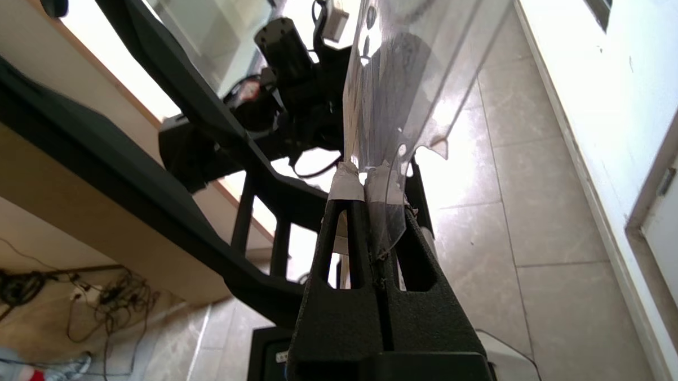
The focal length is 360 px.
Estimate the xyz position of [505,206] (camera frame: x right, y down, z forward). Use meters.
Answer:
(0.672, 0.064, 1.490)

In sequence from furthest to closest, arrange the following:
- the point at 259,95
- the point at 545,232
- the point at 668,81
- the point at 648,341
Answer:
the point at 545,232 → the point at 648,341 → the point at 668,81 → the point at 259,95

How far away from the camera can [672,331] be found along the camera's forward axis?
36.20 inches

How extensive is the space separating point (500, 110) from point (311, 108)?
155.4cm

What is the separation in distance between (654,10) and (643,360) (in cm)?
92.5

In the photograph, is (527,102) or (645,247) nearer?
(645,247)

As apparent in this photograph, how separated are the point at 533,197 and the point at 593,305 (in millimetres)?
452

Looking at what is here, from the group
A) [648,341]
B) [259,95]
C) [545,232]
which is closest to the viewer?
[259,95]

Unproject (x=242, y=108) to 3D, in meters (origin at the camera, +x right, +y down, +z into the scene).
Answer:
(-0.139, -0.116, 0.518)

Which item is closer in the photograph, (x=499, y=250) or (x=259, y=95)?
(x=259, y=95)

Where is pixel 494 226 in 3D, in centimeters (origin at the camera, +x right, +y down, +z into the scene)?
(61.4, 14.3, 145.5)

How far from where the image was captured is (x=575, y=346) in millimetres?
1122

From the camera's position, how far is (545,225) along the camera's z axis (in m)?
1.376

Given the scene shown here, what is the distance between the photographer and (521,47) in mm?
1999

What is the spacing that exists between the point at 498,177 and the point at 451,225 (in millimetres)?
299

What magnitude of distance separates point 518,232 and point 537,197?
173 millimetres

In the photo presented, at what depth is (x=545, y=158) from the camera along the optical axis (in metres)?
1.541

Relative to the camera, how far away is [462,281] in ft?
4.509

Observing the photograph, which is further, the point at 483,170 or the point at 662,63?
the point at 483,170

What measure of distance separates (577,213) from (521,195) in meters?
0.206

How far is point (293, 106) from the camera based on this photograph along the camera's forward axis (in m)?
0.513

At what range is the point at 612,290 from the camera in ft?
3.825

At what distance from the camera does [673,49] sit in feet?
2.289
